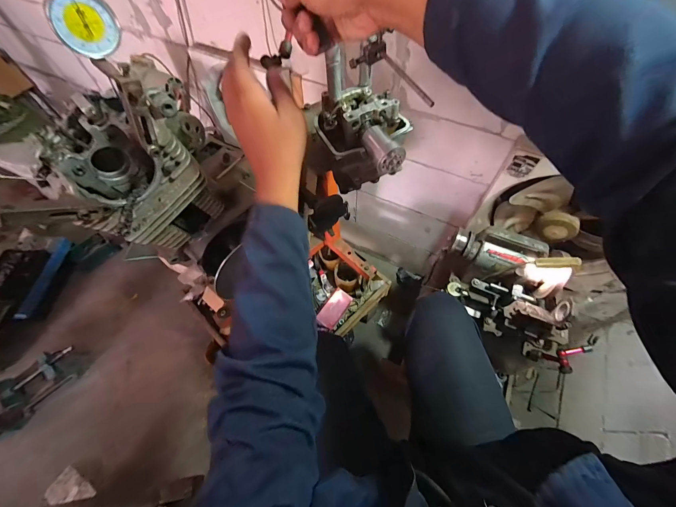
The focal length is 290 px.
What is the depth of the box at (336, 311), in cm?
91.0
